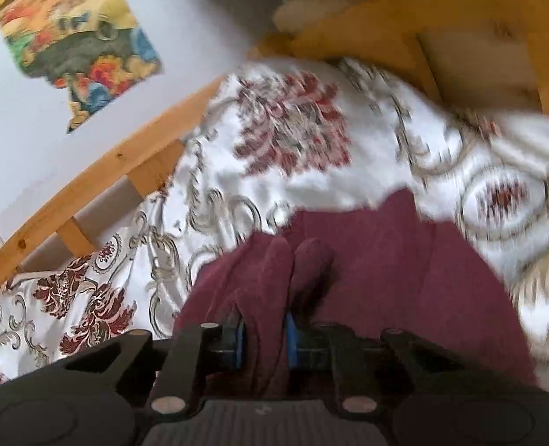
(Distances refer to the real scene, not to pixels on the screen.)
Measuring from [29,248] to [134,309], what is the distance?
0.379m

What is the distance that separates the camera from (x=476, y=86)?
0.271 metres

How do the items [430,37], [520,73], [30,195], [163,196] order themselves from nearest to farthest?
[520,73] → [430,37] → [163,196] → [30,195]

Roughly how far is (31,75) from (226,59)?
1.408 ft

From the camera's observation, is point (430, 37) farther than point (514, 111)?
Yes

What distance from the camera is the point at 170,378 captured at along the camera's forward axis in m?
0.062

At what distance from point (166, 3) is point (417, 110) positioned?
0.559 metres

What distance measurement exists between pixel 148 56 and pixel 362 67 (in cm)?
43.9

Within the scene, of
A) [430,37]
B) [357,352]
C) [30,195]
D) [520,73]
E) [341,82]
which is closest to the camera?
[357,352]

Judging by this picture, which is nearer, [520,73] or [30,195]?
[520,73]

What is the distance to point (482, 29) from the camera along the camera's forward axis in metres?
0.218

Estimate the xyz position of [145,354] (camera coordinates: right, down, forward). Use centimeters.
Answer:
(-3.3, 3.4, 7.5)

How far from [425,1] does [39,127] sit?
704 mm

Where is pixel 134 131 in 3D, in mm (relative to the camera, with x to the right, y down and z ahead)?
(-284, -188, 601)

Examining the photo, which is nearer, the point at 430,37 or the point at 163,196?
the point at 430,37

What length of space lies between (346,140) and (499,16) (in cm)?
21.8

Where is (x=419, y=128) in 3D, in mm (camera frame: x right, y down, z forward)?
(140, -91, 284)

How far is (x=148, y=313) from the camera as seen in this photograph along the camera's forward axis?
354 millimetres

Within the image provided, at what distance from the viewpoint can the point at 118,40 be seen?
0.534 metres

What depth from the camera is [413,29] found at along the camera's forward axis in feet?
0.885

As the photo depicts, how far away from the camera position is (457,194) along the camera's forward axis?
210mm

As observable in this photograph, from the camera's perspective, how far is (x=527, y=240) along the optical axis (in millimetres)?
129

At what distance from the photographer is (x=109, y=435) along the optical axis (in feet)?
0.139
